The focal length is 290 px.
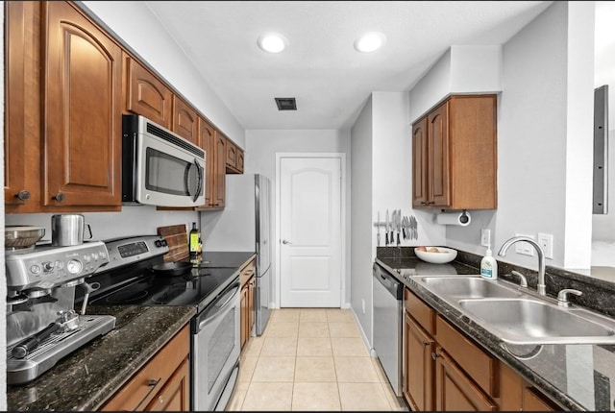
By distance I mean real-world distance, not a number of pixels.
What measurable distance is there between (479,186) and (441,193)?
25cm

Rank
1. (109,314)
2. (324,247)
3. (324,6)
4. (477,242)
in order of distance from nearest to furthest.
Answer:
(324,6), (109,314), (477,242), (324,247)

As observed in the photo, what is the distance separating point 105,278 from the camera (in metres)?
1.45

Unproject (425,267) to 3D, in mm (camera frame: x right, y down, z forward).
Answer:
(814, 422, 1981)

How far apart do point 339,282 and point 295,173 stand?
146 centimetres

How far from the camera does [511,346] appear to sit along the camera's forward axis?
855mm

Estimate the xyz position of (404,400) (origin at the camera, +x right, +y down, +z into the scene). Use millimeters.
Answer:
(559, 1122, 1659)

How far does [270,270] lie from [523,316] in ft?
8.34

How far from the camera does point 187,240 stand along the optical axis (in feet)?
8.41

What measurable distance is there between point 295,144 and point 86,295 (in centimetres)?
283

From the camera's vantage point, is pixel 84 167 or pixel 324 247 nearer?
pixel 84 167

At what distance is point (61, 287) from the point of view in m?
0.88

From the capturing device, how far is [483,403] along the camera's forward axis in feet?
2.96

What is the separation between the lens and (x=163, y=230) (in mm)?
2178

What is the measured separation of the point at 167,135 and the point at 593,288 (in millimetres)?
1825

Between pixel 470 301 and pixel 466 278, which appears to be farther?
pixel 466 278

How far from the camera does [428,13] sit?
0.41m

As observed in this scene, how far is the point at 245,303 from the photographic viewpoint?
2352mm

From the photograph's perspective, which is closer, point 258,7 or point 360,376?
point 258,7

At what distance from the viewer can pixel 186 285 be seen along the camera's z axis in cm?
158

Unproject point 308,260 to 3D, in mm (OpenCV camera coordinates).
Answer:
(18, 675, 3559)

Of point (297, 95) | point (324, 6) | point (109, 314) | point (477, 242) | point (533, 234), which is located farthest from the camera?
point (477, 242)

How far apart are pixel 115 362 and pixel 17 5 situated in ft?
2.73
